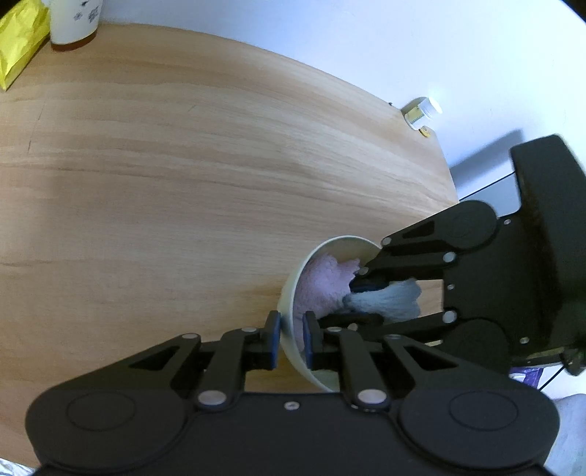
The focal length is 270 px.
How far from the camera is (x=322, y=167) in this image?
29.3cm

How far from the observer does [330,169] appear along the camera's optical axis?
299 millimetres

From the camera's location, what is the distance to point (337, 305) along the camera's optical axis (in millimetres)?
183

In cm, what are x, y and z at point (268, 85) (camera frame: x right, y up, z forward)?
(-2.9, 19.6, 29.1)

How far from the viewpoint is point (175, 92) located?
224mm

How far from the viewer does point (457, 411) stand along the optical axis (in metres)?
0.047

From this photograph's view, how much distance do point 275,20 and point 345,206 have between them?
262 millimetres

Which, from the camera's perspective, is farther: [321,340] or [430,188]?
[430,188]

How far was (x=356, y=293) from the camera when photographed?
0.627ft

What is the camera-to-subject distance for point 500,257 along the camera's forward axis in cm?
14.6

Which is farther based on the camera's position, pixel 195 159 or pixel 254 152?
pixel 254 152

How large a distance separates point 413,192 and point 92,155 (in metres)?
0.404

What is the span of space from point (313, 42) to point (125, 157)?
297 mm

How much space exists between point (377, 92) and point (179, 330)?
464mm

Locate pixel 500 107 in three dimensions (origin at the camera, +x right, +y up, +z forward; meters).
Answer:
(0.445, 0.298, 0.404)

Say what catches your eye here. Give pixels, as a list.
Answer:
- cream bowl (289, 293)

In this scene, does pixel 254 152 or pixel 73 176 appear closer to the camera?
pixel 73 176

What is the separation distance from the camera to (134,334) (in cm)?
15.9
